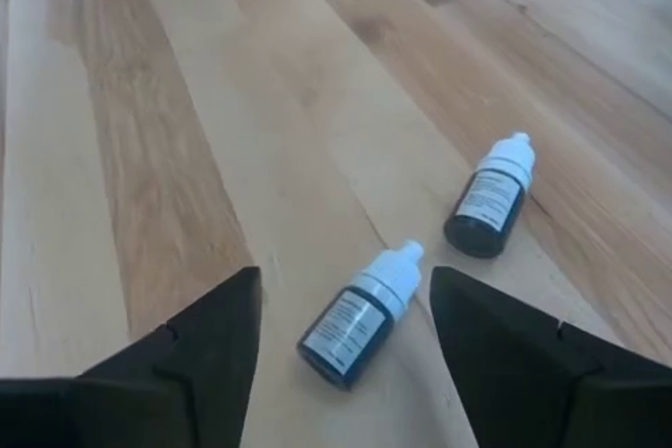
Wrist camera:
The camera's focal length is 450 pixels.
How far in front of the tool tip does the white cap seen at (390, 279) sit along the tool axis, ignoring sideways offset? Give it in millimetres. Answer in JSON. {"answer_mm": 17}
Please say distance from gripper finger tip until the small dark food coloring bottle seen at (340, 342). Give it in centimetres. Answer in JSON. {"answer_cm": 1.9}
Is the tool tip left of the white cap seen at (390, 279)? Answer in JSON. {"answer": true}
